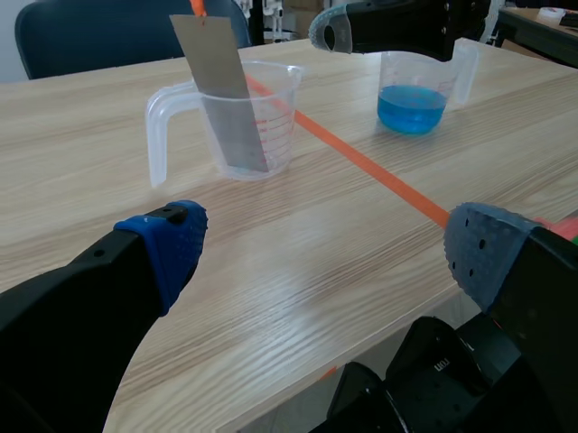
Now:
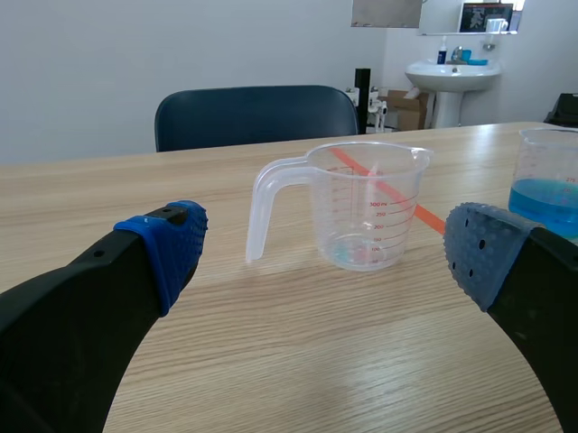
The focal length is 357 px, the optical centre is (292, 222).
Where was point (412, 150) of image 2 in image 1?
[288, 68]
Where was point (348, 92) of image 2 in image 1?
out of view
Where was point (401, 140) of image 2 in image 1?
[291, 50]
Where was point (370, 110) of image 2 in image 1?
[266, 13]
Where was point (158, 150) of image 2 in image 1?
[30, 76]
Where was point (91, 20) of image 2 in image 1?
out of view
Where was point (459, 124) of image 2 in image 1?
hidden
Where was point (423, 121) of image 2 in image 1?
hidden
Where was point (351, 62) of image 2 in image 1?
out of view
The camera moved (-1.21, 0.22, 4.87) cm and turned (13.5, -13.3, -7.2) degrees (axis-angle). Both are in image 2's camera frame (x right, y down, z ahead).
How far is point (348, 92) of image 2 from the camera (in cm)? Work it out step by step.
Same point in image 1: out of view, so can't triangulate
Estimated depth: about 193.4 cm
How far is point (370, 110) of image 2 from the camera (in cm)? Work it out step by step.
Same point in image 1: (266, 13)
Lens distortion: small
Corrected for the turn = (266, 13) rotated by (-13.5, 13.3, 7.2) degrees = (367, 115)
Parallax in y = 115 - 110 = 5 px, too small to triangulate
Estimated depth: about 200.9 cm
